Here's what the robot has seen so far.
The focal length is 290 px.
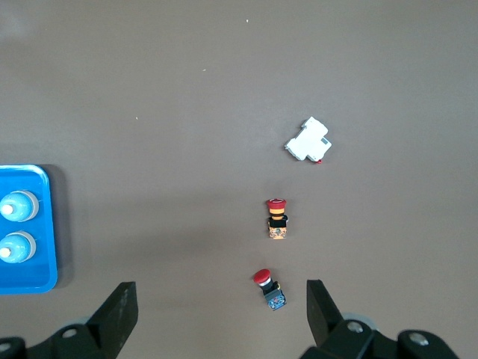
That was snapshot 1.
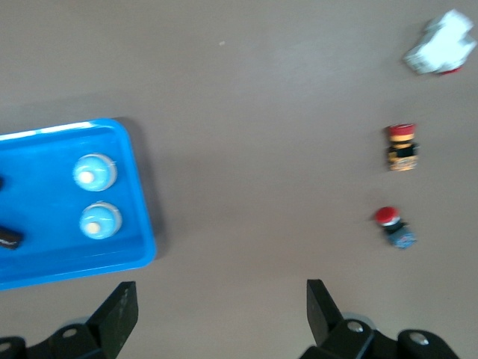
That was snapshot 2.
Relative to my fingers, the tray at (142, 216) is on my left.
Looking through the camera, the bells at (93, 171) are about 0.461 m away.
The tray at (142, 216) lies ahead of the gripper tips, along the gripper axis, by 0.324 m.
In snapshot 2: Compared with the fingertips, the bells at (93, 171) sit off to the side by 0.222 m to the left.
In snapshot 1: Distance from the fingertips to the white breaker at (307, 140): 0.436 m.
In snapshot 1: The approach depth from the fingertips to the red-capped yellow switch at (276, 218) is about 0.407 m.
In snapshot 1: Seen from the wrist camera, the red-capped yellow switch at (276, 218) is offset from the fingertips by 0.086 m to the right.
